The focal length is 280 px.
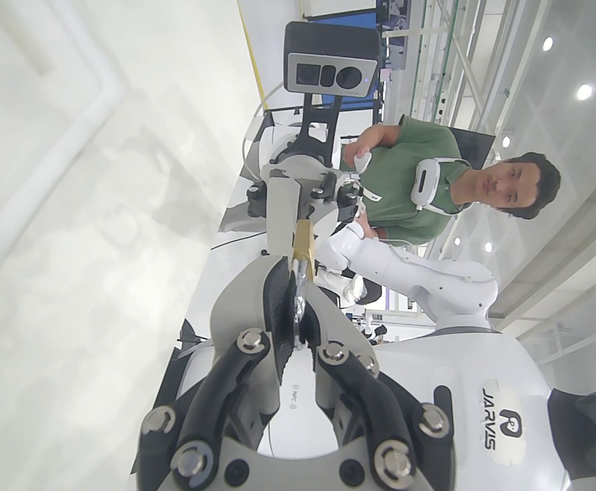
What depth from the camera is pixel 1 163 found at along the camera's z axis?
7.95 inches

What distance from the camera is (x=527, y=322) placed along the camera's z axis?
403.2 centimetres

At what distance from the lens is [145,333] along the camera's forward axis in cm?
39.8

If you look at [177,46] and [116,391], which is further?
[177,46]

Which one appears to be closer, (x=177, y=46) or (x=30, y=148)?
(x=30, y=148)

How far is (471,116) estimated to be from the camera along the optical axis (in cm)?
481.1

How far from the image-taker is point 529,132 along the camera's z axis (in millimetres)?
3861

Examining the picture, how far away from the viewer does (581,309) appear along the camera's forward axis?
3.247m

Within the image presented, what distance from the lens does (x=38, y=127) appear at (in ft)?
0.760

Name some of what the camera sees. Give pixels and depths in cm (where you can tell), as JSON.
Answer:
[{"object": "lock", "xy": [302, 242]}, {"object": "key", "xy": [300, 299], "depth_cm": 11.3}]

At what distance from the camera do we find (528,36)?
11.865ft

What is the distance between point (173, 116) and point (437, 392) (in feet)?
1.921

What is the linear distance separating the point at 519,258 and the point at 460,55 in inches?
128.59

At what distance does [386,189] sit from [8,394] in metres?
1.124

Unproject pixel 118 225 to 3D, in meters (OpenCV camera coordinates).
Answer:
(-0.234, -0.027, 0.352)

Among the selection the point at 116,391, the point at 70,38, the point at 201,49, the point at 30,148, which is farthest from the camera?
the point at 201,49

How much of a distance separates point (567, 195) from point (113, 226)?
4594 mm

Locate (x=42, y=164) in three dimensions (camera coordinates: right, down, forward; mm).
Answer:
(-223, -72, 232)
